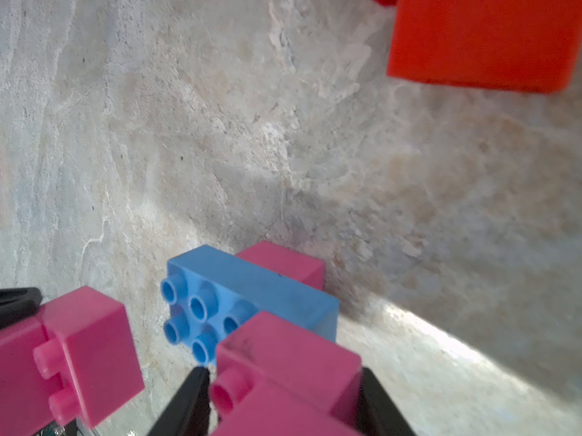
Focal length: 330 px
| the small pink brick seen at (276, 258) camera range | 129 mm. |
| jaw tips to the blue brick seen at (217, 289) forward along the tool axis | 22 mm. |
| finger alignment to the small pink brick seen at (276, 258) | 5 mm to the left, then 10 mm up. |
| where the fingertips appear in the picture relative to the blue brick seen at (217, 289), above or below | Below. |
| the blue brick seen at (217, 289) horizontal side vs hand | Left. |
